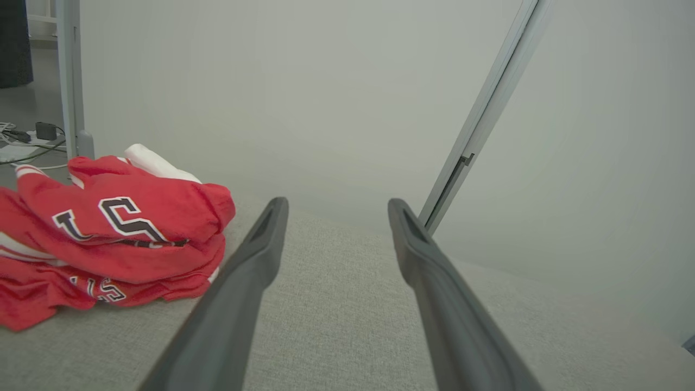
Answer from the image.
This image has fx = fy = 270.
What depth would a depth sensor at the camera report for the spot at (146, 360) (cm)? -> 19.4
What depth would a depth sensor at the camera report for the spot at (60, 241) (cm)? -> 19.3
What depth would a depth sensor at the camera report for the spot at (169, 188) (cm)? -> 23.4
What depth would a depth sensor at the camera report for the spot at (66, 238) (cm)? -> 19.5
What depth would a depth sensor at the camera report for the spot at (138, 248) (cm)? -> 20.9
